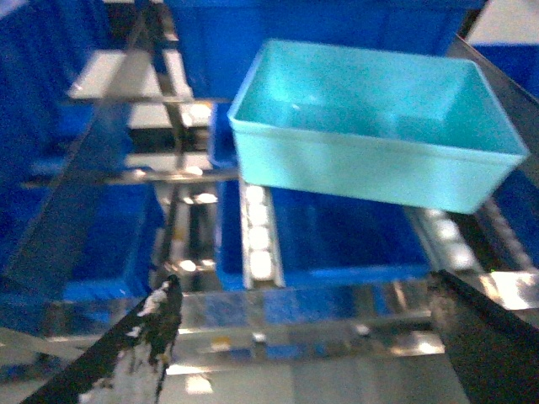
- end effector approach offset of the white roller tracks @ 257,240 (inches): 9.7
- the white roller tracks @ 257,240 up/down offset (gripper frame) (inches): 6.4 down
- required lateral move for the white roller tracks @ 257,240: left
